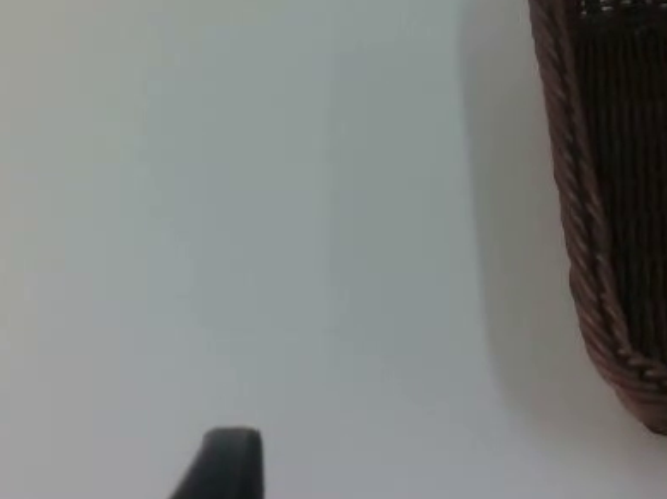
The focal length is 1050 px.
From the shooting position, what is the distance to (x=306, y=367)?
0.453 metres

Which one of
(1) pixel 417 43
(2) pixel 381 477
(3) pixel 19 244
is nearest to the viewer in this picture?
(2) pixel 381 477

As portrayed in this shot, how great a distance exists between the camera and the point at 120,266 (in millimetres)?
483

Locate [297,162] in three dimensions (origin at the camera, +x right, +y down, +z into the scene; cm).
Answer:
(-1.8, -4.4, 52.4)

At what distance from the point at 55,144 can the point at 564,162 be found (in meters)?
0.254

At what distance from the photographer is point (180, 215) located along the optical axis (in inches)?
19.76

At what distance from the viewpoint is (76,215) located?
19.72 inches

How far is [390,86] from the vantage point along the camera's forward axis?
55.7 cm

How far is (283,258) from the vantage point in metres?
0.488

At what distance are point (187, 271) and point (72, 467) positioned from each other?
10.4 cm

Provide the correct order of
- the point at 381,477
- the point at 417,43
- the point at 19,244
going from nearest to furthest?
1. the point at 381,477
2. the point at 19,244
3. the point at 417,43

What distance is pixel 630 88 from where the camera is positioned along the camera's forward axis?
543 mm

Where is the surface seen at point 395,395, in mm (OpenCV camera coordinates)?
(26, 61, 446)

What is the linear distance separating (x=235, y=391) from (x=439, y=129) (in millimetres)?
181

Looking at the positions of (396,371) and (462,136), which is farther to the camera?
(462,136)

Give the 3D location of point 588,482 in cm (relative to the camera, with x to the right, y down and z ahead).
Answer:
(10.0, 9.2, 42.5)

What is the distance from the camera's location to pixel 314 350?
1.503 ft

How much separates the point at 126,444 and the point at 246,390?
2.13 inches

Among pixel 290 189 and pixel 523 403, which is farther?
pixel 290 189

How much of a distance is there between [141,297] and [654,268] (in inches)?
9.04

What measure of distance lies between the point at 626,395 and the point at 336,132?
21.2 cm

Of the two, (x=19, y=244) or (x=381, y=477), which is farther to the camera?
(x=19, y=244)

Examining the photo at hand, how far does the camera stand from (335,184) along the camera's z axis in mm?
515
